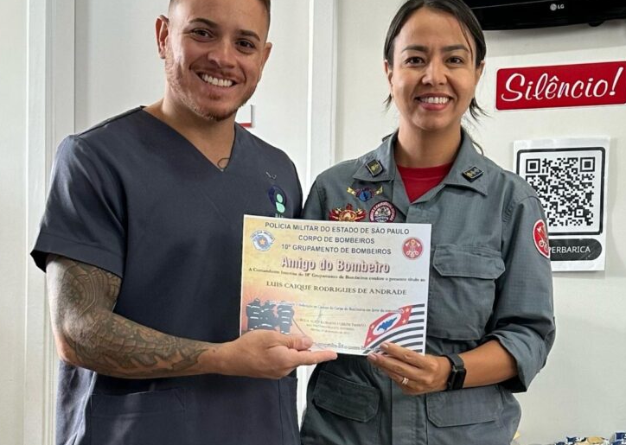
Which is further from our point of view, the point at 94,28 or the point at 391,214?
the point at 94,28

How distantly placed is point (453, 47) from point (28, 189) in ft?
6.62

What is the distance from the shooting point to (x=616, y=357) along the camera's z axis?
261cm

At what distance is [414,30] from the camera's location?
1.64 metres

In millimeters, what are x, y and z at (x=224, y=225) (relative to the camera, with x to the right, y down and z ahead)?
(-140, 5, 1568)

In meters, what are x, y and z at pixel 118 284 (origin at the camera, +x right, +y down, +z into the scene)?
(-0.29, 0.09, 1.49)

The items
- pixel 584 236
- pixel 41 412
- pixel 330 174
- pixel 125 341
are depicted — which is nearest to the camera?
pixel 125 341

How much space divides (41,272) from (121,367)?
6.15 feet

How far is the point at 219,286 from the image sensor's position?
5.10ft

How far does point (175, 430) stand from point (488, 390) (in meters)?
0.50

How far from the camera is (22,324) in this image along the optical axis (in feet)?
10.8

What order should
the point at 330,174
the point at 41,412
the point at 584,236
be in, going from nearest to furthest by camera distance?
the point at 330,174 < the point at 584,236 < the point at 41,412

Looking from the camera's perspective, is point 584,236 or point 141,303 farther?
point 584,236

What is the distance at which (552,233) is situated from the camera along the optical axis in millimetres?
2656

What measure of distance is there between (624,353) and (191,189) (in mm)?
1512

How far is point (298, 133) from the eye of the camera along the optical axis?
305 cm

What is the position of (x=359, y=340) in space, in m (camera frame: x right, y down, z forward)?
(0.07, 0.18, 1.48)

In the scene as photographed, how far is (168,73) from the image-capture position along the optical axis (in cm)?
164

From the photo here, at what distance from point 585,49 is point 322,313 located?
1498 mm

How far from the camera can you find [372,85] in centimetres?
284

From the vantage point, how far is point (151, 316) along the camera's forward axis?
1.51m

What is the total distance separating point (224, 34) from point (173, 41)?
9 cm
